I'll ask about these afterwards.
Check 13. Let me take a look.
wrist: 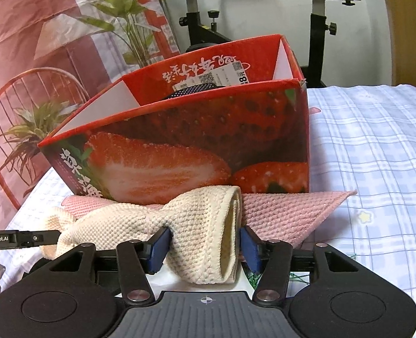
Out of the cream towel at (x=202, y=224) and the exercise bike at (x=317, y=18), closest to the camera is the cream towel.
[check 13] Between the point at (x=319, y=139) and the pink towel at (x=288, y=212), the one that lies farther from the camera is the point at (x=319, y=139).
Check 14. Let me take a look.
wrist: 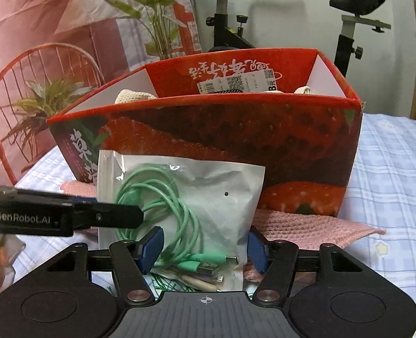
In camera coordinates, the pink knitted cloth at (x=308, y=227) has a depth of 147 mm.
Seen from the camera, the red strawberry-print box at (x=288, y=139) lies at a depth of 130 mm.
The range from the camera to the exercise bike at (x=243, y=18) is 900 mm.
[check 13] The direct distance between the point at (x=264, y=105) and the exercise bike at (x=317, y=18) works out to 939 mm.
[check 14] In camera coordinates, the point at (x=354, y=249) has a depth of 161 mm.
